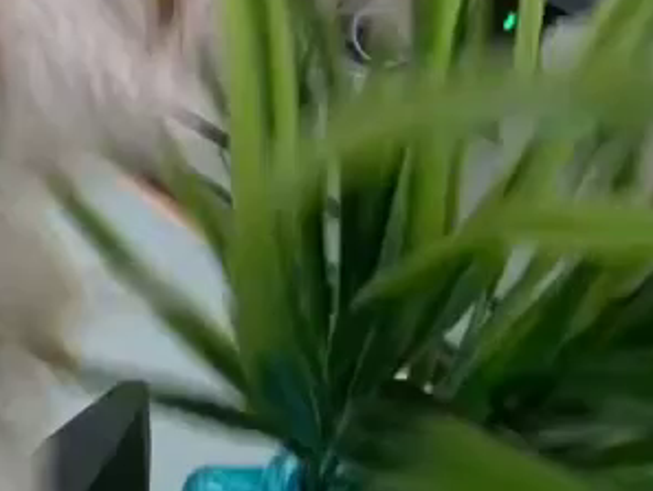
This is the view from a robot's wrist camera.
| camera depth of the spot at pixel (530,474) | 0.08 m |
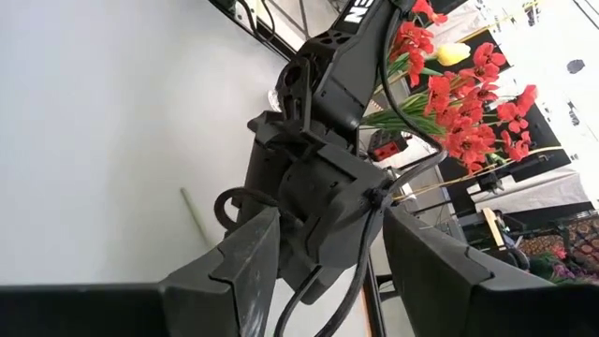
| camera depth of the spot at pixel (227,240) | 0.08 m |
